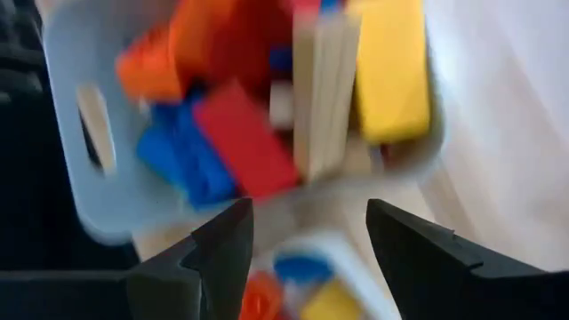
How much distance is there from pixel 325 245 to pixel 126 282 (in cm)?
18.4

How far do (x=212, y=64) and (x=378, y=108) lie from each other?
0.08m

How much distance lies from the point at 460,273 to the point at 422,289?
0.02 m

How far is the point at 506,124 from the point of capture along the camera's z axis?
0.604 feet

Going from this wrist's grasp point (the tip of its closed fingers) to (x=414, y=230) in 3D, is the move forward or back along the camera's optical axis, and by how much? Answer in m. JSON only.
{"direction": "back", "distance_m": 0.032}

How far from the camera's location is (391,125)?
0.400 feet

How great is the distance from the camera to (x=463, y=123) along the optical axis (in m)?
0.19

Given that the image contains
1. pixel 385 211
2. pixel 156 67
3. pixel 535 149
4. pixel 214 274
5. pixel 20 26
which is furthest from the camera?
pixel 20 26

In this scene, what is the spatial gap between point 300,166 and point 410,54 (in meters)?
0.07

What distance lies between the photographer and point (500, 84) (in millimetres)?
184

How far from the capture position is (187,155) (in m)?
0.16

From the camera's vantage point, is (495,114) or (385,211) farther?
(495,114)

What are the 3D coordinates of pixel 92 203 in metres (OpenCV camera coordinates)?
(-0.112, 0.024, 0.163)

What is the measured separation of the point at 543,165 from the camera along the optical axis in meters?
0.18

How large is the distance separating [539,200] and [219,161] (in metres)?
0.20

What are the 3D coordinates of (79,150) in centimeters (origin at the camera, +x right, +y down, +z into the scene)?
(-11.9, -0.6, 16.2)

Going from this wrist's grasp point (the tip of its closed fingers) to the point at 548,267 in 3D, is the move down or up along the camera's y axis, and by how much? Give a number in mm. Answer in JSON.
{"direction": "down", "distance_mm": 49}

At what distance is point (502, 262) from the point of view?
0.06 meters

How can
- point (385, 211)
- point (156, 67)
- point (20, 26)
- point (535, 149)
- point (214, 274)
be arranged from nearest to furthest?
point (214, 274) < point (385, 211) < point (156, 67) < point (535, 149) < point (20, 26)

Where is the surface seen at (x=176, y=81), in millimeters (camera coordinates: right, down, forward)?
(-56, -39, 143)

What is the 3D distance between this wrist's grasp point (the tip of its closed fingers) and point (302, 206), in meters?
0.11

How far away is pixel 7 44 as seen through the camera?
23.0cm

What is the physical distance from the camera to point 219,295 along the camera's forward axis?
0.228 feet

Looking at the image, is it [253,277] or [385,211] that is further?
[253,277]

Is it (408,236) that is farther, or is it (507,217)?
(507,217)

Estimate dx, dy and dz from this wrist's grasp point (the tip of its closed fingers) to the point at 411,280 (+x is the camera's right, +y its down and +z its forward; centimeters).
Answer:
(2.2, 1.4, -3.1)

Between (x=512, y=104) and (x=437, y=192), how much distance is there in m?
0.07
